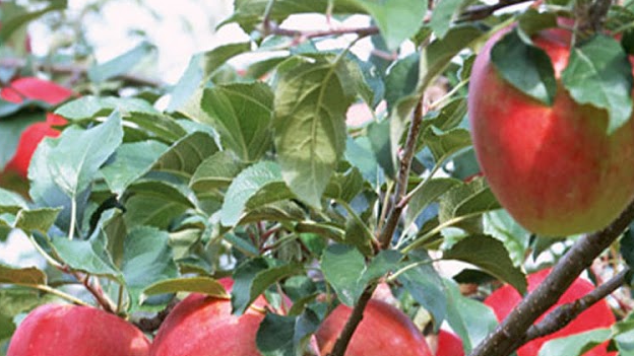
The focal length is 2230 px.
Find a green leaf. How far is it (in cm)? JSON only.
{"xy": [313, 122], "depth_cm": 96.6}
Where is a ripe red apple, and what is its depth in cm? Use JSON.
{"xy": [562, 144], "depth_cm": 90.6}
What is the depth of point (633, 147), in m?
0.92
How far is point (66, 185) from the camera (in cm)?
115.7
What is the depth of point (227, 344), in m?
1.08
